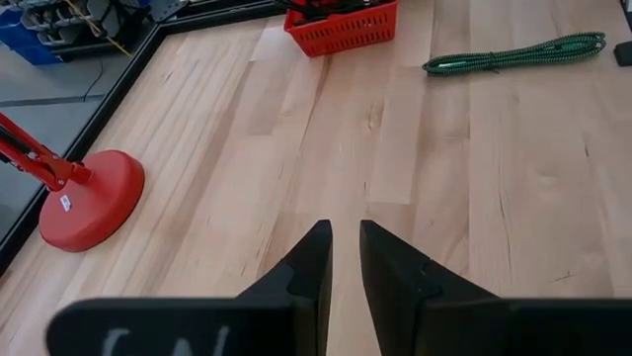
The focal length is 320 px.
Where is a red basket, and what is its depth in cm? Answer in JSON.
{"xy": [362, 28], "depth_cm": 41.7}
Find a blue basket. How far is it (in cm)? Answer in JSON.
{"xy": [16, 36], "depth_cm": 290.7}
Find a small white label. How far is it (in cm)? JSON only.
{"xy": [64, 199], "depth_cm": 43.3}
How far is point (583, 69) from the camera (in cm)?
32.2
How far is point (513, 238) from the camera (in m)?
0.261
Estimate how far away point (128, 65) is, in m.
0.606
